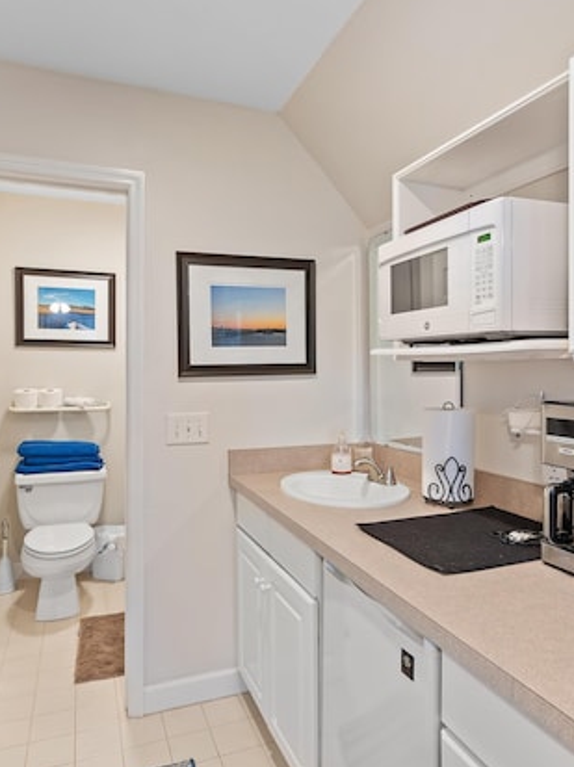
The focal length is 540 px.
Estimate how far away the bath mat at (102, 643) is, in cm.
248.6
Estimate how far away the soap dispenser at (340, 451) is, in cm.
211.8
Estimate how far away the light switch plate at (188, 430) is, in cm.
208.8
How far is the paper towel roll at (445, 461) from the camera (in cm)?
164.6
